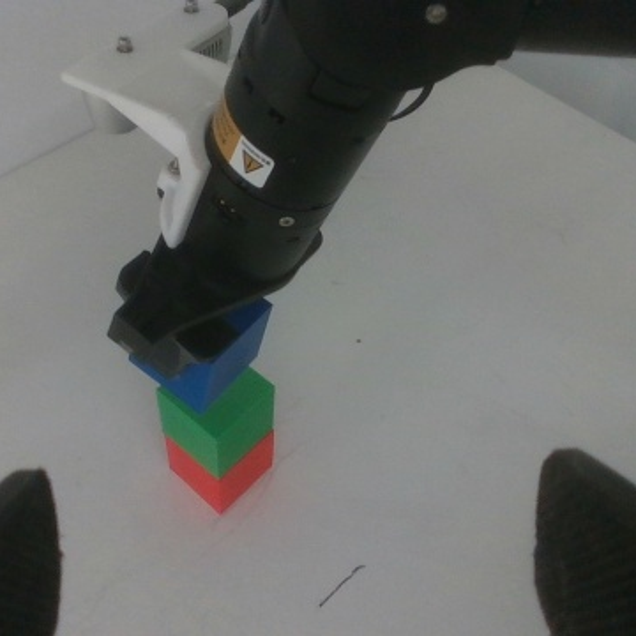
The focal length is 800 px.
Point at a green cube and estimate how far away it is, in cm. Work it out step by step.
Pixel: (218, 433)
Edges: (170, 438), (272, 415)
Size in pixels = sqrt((272 - 170)^2 + (438 - 415)^2) = 105 px
True size ≈ 6.5 cm
Distance = focal length * true size / size in pixels = 800 * 6.5 / 105 = 49.5 cm
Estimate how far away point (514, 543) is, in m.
0.52
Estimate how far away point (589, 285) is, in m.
0.66
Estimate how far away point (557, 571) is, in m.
0.11
